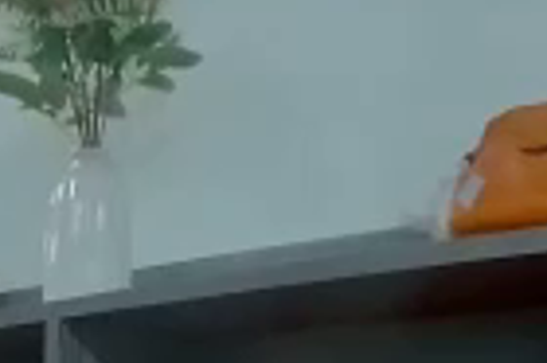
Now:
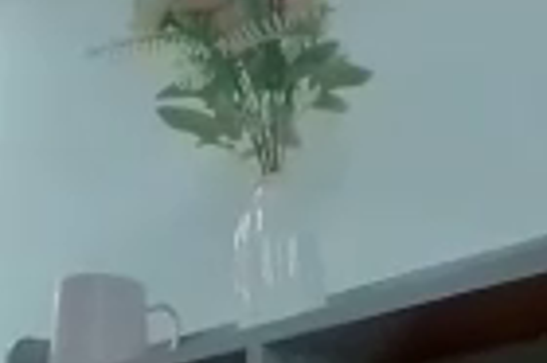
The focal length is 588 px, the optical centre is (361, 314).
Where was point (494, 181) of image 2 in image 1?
[302, 178]
